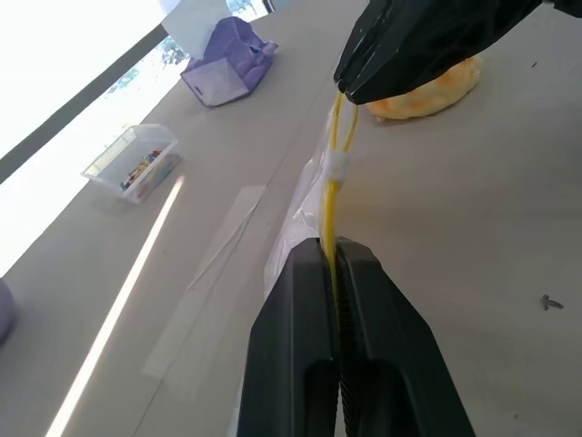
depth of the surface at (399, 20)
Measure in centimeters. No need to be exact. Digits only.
9

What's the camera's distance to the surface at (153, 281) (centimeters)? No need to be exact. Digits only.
32

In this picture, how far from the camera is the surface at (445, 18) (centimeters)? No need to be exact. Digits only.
9

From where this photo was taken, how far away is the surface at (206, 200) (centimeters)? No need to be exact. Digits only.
36

